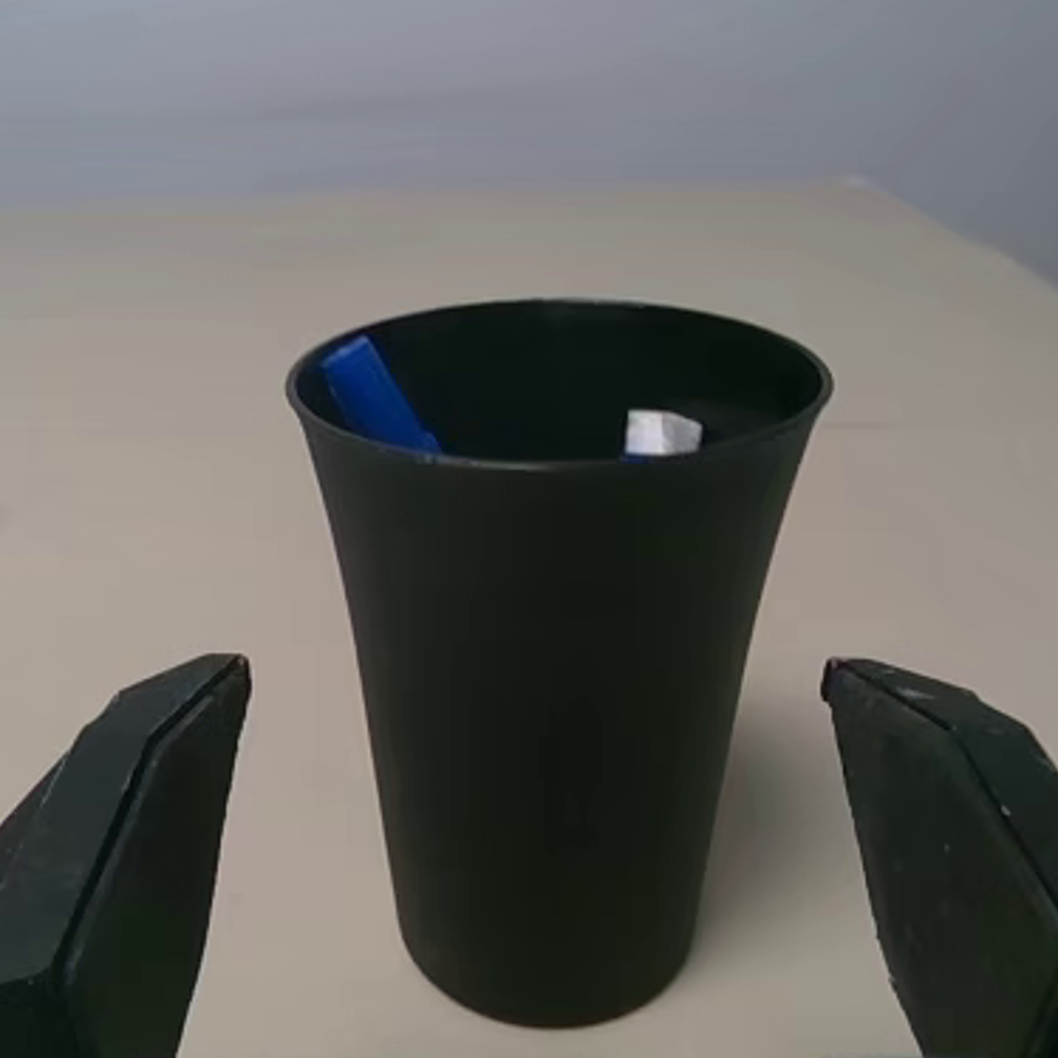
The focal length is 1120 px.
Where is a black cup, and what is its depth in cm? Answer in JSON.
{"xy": [555, 688], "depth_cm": 16.2}
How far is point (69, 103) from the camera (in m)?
1.364
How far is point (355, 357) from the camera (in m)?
0.185
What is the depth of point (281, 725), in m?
0.289
